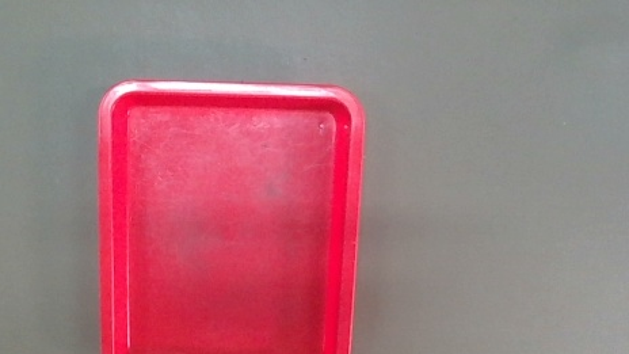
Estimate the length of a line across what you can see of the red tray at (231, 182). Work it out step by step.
Physical size ≈ 26.3 cm
Edge pixels: (101, 237), (356, 244)
Size in the image = √((356 − 101)² + (244 − 237)²) = 255 px
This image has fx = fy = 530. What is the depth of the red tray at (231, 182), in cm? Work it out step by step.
Depth = focal length × physical size ÷ size in the image = 530 × 26.3 ÷ 255 = 54.7 cm
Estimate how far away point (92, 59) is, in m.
0.539
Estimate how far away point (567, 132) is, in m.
0.546
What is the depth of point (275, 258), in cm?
56.8
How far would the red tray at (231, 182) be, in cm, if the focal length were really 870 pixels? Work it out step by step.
Depth = focal length × physical size ÷ size in the image = 870 × 26.3 ÷ 255 = 89.7 cm
